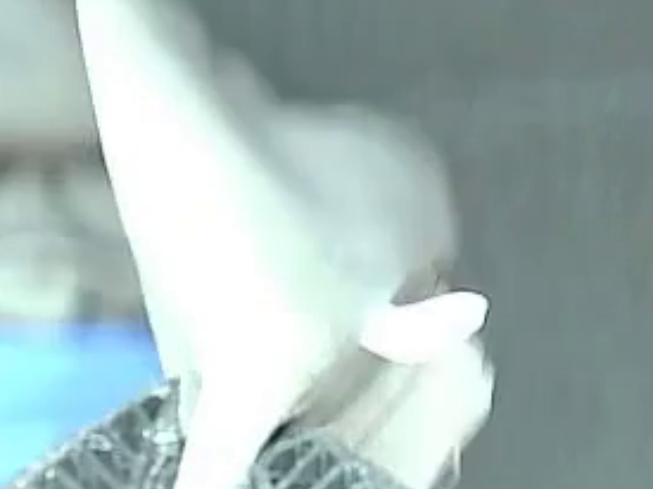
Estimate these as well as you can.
camera range to point (601, 383) (inches) ... 11.1
Euclidean point (651, 233)–point (440, 93) (inches) ... 2.6
point (601, 383) to point (616, 126) dist (inches) ... 2.6
point (639, 91) camera range (inches) ... 10.7
